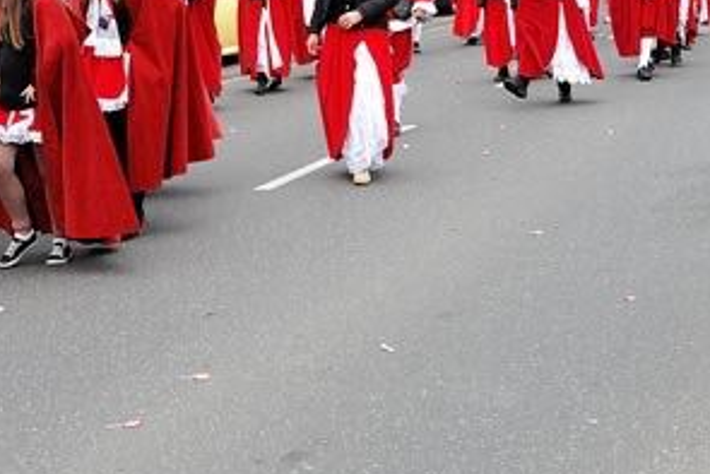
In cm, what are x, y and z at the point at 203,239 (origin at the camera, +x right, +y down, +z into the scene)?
(-86, 1, 943)

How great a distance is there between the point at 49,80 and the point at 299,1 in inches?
419

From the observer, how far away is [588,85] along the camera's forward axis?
680 inches

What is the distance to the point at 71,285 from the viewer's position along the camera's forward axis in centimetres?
830

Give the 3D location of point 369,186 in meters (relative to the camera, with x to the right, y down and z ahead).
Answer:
(0.10, -0.34, 11.10)

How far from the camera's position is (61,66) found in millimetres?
8468

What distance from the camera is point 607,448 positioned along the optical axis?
562 cm

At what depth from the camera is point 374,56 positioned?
11454 mm

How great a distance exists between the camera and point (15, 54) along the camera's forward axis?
8499mm

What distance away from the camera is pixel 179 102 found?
1015 centimetres

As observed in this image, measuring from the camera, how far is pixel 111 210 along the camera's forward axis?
8639 mm

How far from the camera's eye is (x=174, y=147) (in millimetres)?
10185

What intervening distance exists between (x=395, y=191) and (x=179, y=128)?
156 centimetres

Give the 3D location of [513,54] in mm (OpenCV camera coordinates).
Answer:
(1568, -1807, 16474)
